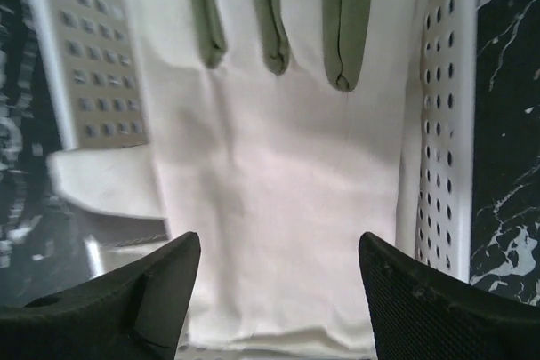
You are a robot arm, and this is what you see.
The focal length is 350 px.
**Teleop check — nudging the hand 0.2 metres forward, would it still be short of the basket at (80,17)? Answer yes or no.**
No.

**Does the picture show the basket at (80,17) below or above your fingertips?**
Above.

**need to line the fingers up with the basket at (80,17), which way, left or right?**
left

